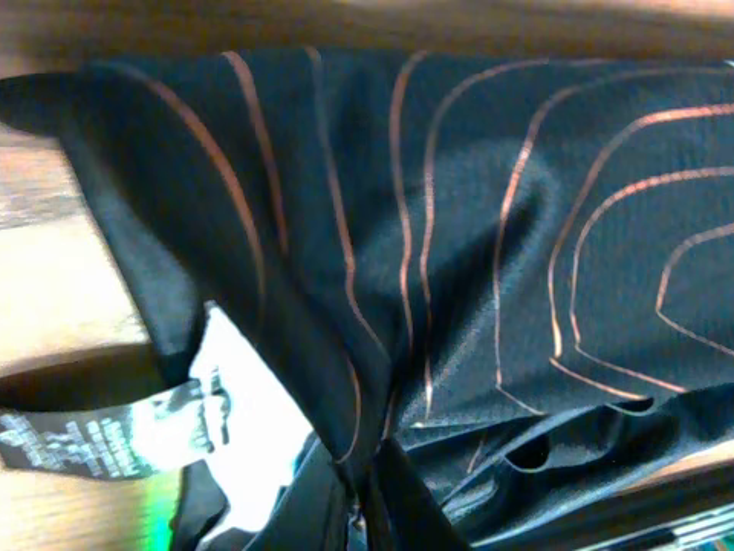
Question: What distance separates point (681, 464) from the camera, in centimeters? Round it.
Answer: 28

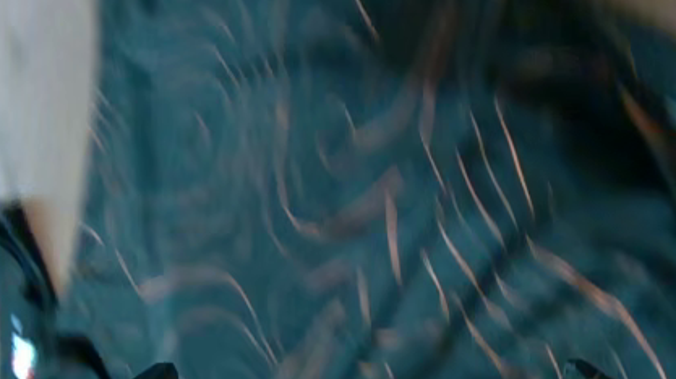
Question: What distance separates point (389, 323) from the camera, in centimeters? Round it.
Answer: 20

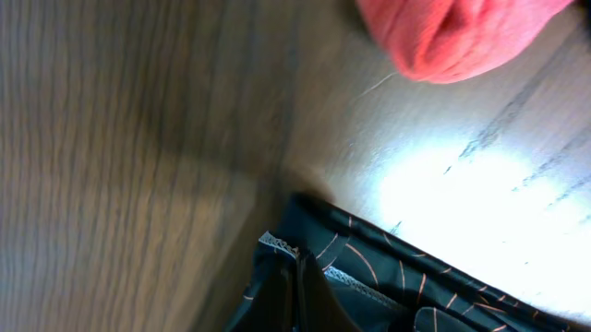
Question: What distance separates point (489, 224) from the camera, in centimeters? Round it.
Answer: 11

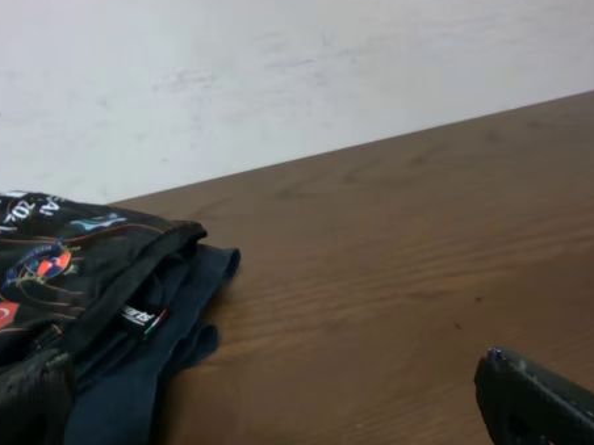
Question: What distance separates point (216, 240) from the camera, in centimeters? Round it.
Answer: 48

